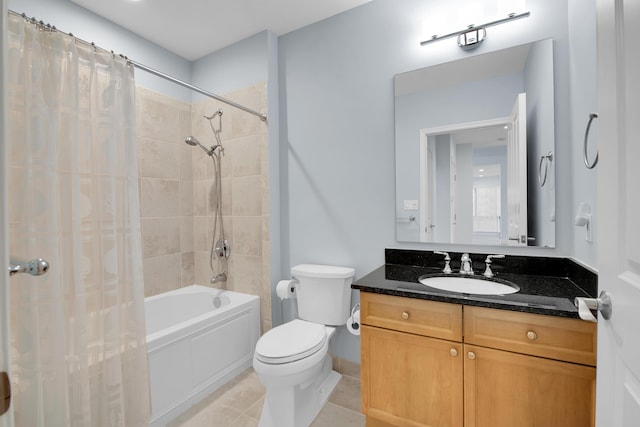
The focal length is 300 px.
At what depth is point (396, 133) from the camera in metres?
1.95

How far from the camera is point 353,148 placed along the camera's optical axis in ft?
6.92

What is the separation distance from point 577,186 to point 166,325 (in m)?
2.91

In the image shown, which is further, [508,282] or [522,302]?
[508,282]

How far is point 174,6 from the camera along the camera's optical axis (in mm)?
2080

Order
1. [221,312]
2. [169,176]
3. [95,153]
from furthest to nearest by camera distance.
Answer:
[169,176], [221,312], [95,153]

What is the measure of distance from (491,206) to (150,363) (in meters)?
2.12

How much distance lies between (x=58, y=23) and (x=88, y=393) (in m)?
2.19

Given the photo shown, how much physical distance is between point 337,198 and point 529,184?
115 cm

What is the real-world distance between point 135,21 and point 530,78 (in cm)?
267

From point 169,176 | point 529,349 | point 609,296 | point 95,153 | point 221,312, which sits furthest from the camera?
point 169,176

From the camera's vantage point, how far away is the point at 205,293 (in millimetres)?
2666

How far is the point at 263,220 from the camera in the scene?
7.80ft

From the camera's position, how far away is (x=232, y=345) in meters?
2.18

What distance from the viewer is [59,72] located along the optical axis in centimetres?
125

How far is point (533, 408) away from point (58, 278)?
6.31 feet

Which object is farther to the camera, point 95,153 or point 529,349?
point 95,153

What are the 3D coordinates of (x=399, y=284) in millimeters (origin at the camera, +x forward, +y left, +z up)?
(1482, -395, -353)

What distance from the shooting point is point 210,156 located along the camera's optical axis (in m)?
2.71

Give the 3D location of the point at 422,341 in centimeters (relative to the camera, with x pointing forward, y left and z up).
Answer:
(134, -46, -57)

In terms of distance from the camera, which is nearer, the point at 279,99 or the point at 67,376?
the point at 67,376

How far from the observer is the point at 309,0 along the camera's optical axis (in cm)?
202

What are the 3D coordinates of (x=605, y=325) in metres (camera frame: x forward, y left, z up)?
(0.73, -0.70, -0.27)
